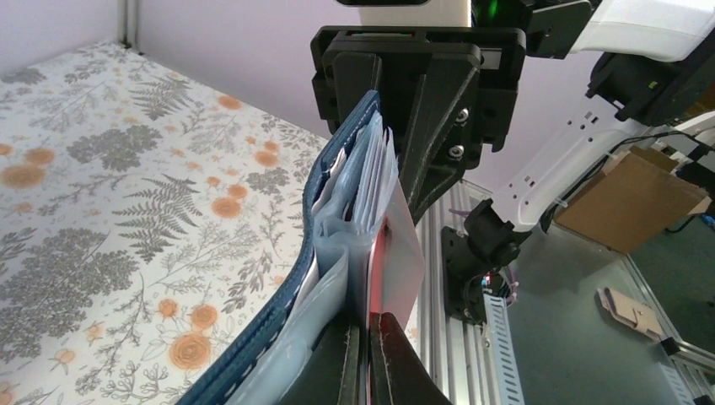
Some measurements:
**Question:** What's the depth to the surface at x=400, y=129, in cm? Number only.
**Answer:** 17.8

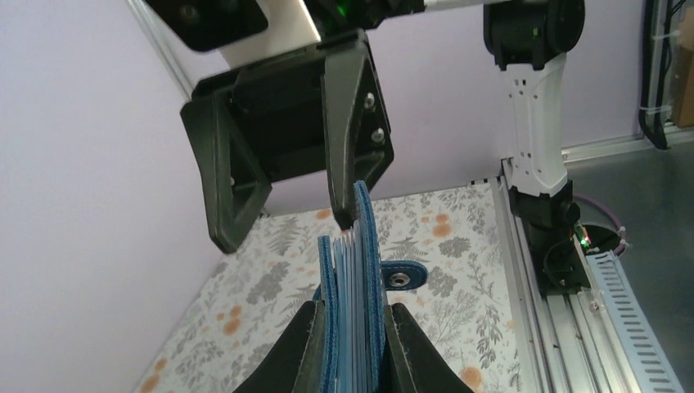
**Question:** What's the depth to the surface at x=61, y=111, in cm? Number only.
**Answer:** 64.8

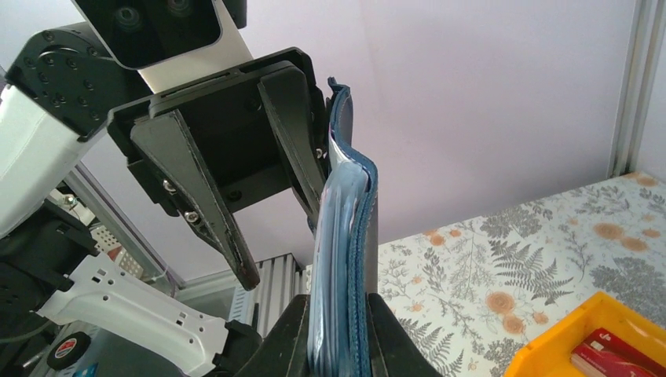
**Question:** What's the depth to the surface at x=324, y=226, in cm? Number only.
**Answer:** 8.6

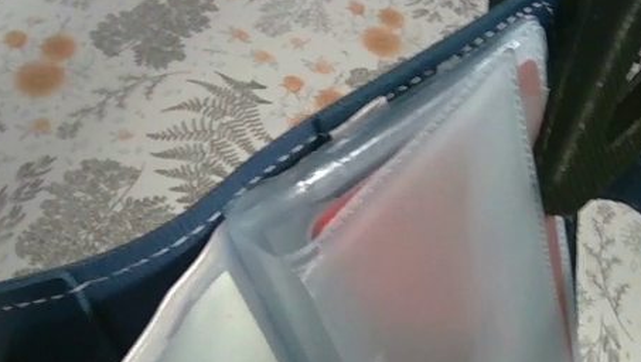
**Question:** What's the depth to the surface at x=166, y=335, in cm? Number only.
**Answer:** 7.9

